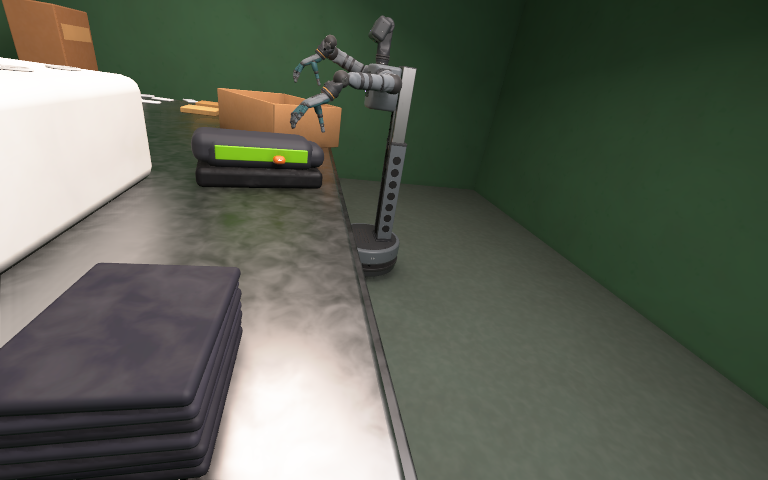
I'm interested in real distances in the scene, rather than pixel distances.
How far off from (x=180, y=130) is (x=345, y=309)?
5.468ft

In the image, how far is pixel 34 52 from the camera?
2241mm

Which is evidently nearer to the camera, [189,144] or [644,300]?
[189,144]

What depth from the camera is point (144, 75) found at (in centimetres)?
331.3

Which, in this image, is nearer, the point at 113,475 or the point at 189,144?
the point at 113,475

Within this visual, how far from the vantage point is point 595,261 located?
2650mm

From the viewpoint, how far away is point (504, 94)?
13.079 ft

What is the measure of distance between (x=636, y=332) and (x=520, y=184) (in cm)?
194.2

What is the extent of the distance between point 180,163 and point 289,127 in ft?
1.884

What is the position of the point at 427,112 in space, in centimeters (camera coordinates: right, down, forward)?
(52.5, -154.0, 401.4)

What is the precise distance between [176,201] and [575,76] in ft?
10.854

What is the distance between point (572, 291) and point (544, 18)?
2.788m

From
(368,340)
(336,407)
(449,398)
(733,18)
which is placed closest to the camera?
(336,407)

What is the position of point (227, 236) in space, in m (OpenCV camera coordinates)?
(-0.380, -0.008, 0.806)

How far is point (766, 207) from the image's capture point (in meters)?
1.685

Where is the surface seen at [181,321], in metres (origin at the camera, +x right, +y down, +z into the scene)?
(-0.221, 0.089, 0.363)

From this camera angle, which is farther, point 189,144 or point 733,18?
point 733,18

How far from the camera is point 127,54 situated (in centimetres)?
321.3

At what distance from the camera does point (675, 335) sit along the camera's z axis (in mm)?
2065

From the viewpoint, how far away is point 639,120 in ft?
7.712

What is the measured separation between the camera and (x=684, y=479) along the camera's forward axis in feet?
4.103

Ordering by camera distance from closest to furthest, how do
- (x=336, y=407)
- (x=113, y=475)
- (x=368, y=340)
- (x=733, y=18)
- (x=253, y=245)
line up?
(x=113, y=475) < (x=336, y=407) < (x=368, y=340) < (x=253, y=245) < (x=733, y=18)

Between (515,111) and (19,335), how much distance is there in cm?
419.7
